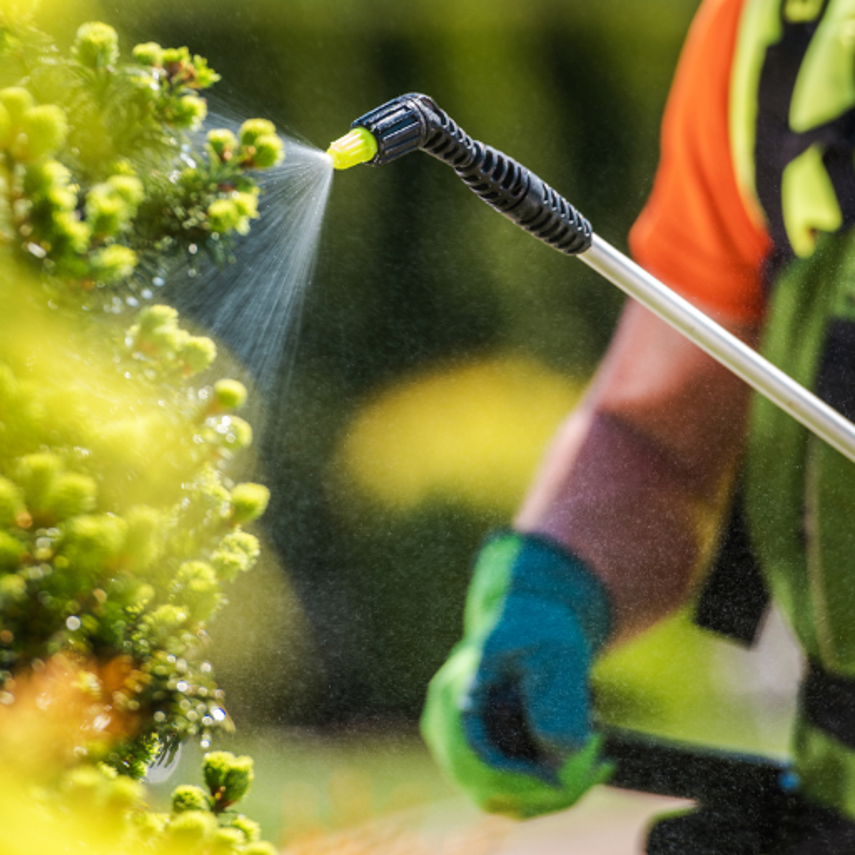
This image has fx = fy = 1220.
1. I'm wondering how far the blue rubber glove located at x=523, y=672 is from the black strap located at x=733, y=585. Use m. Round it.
0.14 metres
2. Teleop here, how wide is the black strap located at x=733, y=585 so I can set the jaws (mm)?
37 millimetres
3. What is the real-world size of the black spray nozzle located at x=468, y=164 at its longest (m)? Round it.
0.10 metres
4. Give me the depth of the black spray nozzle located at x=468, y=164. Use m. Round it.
0.49 metres
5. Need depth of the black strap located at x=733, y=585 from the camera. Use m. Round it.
0.73 metres
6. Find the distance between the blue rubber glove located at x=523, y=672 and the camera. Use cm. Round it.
72 centimetres
